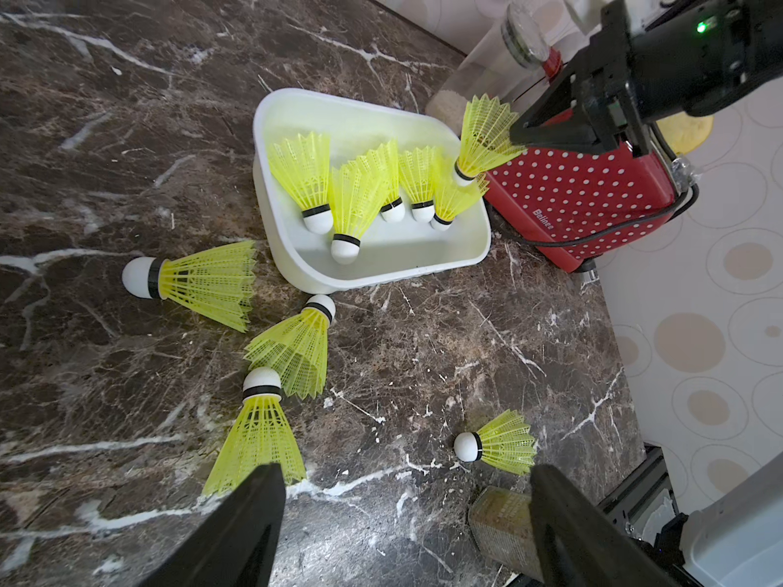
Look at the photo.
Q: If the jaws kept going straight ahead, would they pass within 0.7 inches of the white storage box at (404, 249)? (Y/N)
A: N
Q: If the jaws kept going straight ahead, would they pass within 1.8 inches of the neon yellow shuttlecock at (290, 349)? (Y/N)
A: N
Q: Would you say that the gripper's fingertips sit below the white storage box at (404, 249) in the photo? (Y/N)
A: Y
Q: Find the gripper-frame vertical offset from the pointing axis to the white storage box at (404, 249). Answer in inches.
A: down: 1.7 inches
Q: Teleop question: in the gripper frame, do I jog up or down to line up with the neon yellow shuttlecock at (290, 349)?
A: down
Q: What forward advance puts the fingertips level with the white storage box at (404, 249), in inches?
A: 11.8 inches
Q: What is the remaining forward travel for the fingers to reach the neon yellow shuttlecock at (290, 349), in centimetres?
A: 13.7 centimetres
